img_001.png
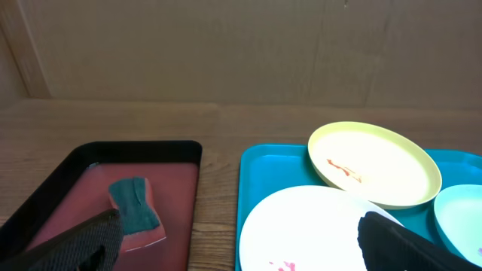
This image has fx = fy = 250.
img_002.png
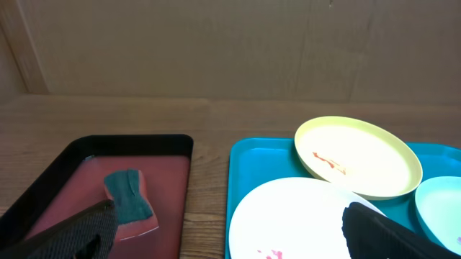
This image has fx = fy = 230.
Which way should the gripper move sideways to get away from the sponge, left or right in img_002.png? right
